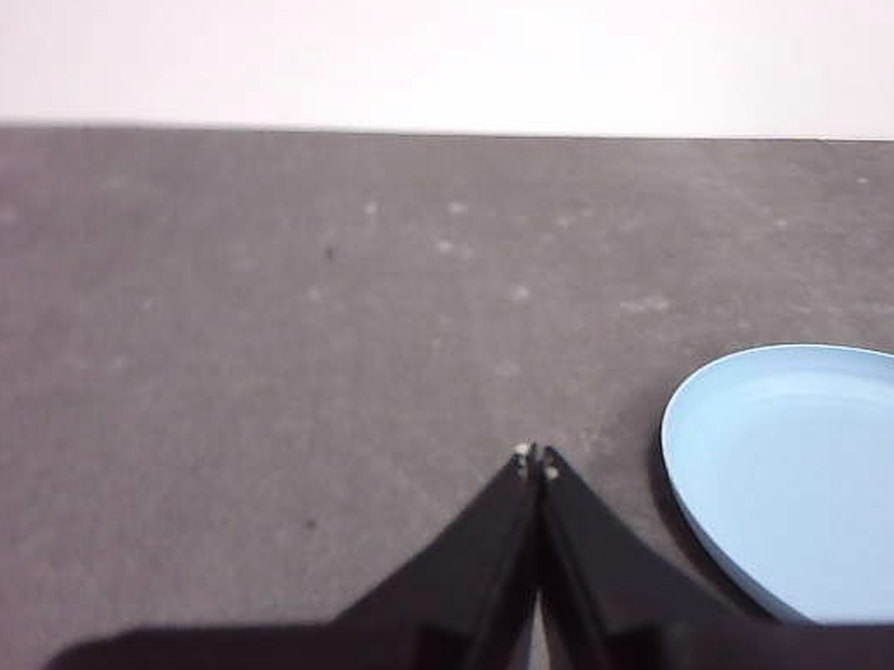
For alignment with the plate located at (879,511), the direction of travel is right.
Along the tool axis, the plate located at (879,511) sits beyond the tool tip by 170 millimeters.
